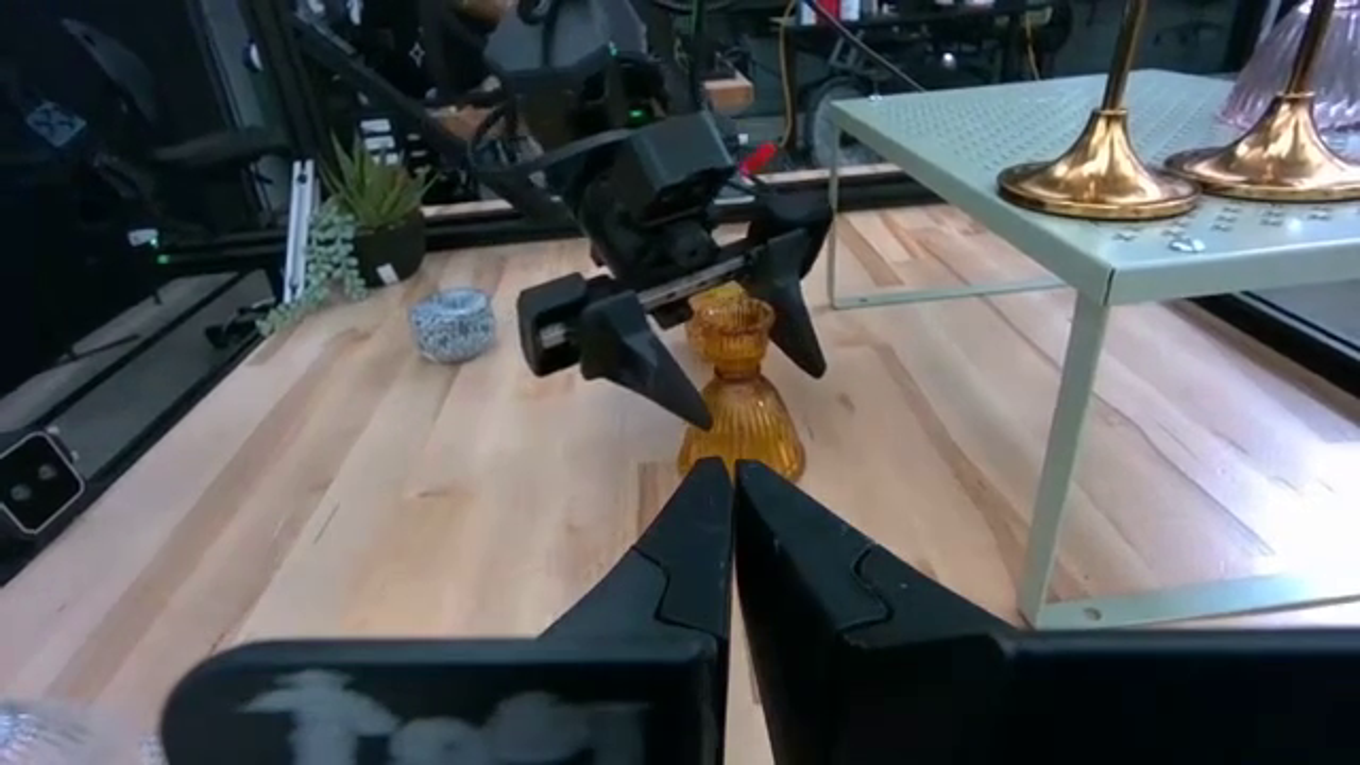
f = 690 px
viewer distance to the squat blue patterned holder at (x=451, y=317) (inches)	20.1
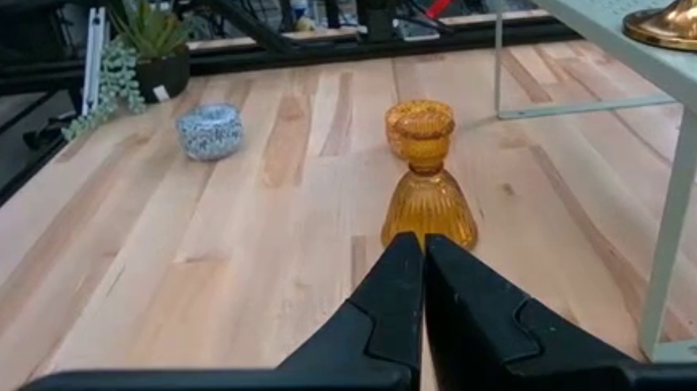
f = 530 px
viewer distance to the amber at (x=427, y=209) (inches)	14.5
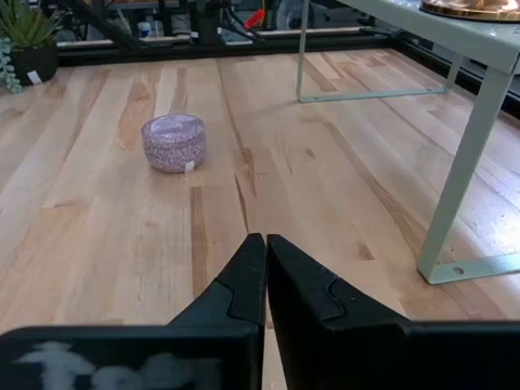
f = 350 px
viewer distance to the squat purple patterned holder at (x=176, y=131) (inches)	13.1
